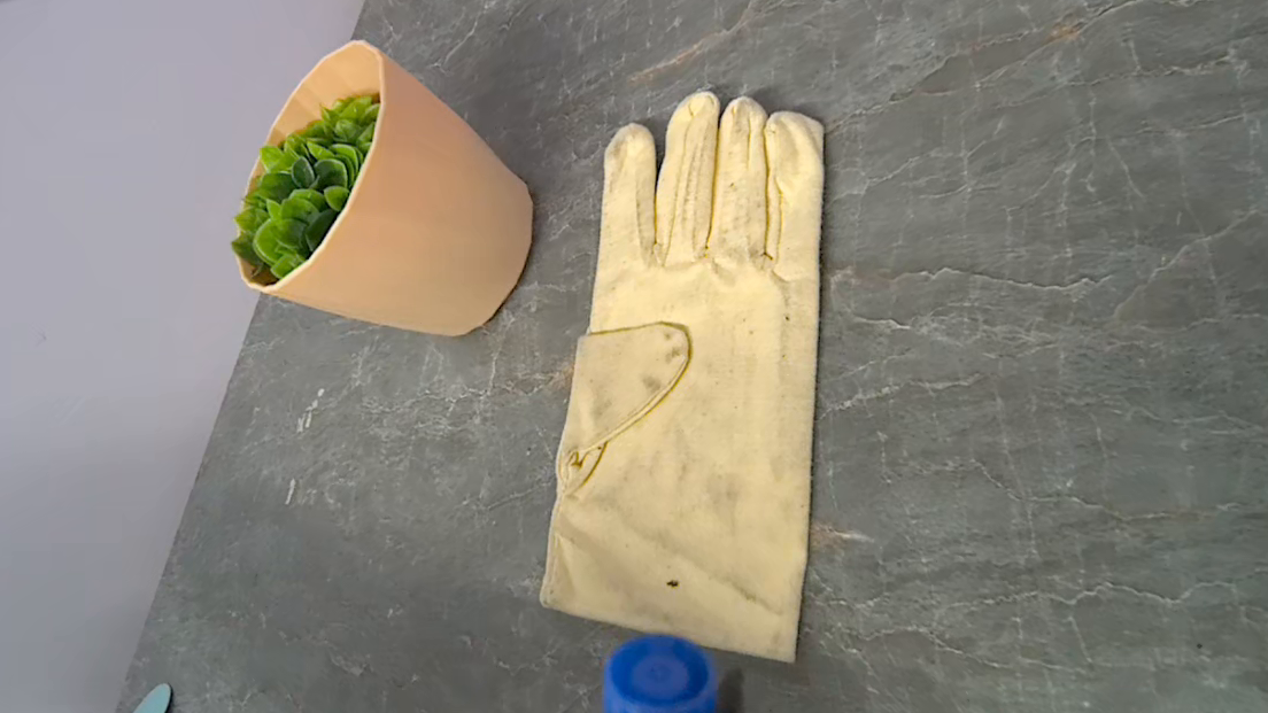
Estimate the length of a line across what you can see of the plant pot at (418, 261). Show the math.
Physical size ≈ 12.1 cm
Opposite edges: (366, 321), (425, 87)
Size in the image = sqrt((425 - 366)^2 + (321 - 87)^2) = 241 px
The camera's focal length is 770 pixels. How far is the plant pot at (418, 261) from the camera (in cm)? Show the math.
Depth = focal length * physical size / size in the image = 770 * 12.1 / 241 = 38.7 cm
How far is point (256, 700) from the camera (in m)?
0.50
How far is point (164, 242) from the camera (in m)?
0.67
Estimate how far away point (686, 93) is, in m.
0.43
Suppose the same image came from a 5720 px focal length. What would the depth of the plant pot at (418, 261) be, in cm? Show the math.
Depth = focal length * physical size / size in the image = 5720 * 12.1 / 241 = 287.2 cm
